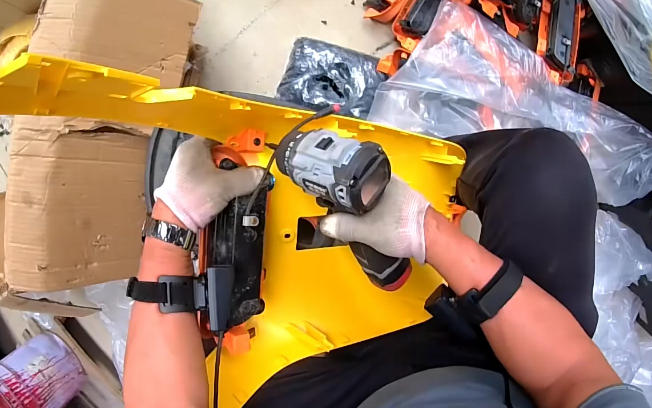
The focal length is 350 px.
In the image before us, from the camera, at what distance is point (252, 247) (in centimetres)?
38.1

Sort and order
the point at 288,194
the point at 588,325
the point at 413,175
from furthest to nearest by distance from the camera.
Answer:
the point at 413,175 → the point at 288,194 → the point at 588,325

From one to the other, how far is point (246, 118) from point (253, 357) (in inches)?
12.20

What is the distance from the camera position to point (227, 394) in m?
0.380

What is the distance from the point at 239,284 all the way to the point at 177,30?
39.6 centimetres

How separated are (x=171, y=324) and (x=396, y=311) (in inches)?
14.33

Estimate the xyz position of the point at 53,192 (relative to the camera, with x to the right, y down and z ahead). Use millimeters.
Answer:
(-380, -27, 384)

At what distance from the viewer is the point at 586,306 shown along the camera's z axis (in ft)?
1.020

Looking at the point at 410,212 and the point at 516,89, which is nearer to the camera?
the point at 410,212

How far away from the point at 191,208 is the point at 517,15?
750 mm

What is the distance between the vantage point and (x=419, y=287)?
1.923 ft

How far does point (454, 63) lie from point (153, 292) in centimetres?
65.1

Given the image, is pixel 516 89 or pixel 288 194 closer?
pixel 288 194

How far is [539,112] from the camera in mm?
622

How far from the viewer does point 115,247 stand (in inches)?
19.81

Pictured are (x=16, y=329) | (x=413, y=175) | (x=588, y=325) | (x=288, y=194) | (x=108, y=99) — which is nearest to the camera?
(x=108, y=99)

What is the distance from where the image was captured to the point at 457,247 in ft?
1.042

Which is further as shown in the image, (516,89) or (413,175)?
(516,89)

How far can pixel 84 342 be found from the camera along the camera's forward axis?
99.4 centimetres

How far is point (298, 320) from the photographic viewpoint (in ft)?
1.676

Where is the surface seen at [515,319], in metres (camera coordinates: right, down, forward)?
(0.183, 0.104, 0.286)

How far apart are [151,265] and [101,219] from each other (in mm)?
250

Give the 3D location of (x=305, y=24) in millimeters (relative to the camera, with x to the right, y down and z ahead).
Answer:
(-39, -424, 750)
